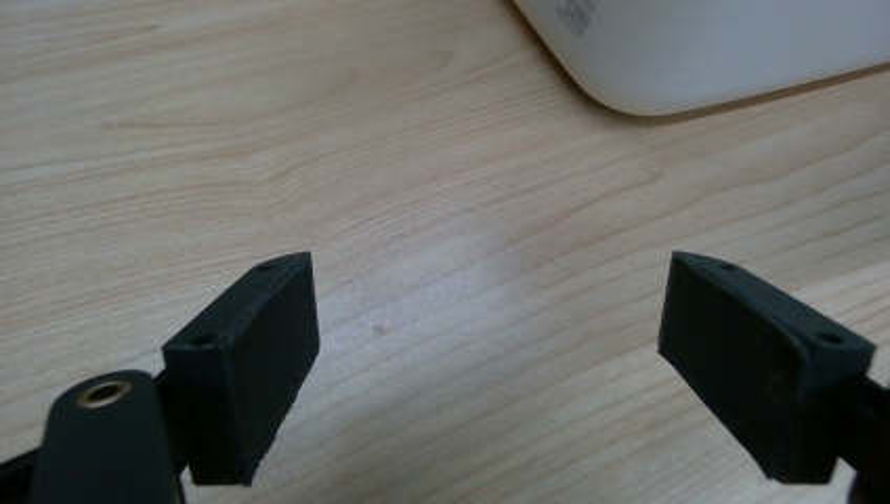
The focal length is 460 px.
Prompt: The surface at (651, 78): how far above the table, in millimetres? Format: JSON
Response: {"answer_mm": 27}

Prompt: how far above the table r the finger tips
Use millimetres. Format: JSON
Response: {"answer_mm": 30}

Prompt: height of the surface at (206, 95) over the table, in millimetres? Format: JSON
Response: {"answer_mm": 0}

